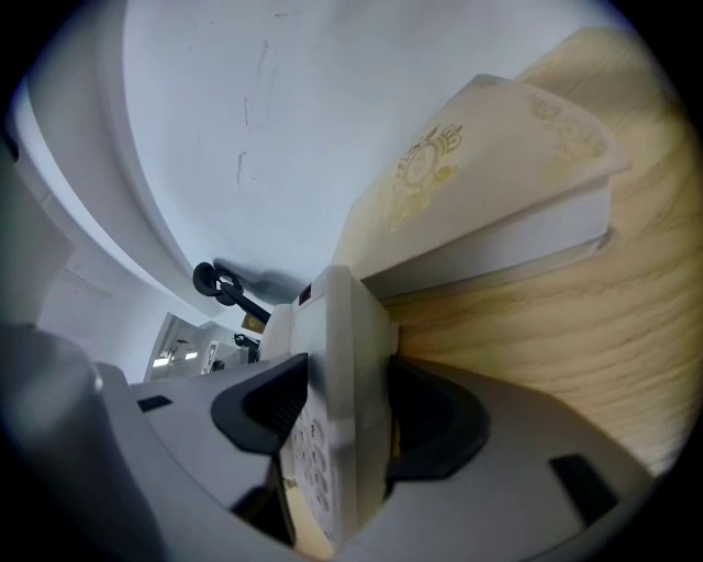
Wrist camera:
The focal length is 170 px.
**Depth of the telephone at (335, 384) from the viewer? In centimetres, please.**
approximately 7.1 centimeters

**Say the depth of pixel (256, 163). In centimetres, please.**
approximately 22.5 centimeters

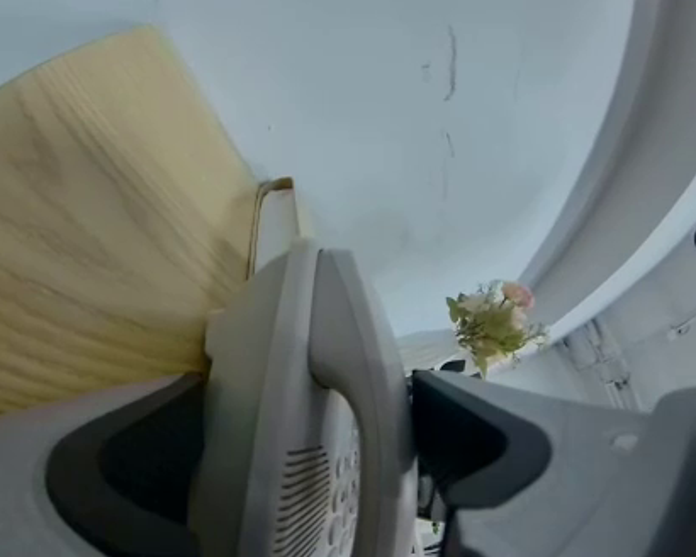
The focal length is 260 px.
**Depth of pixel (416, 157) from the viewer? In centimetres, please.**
approximately 31.3 centimeters

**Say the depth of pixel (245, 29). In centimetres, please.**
approximately 15.2 centimeters

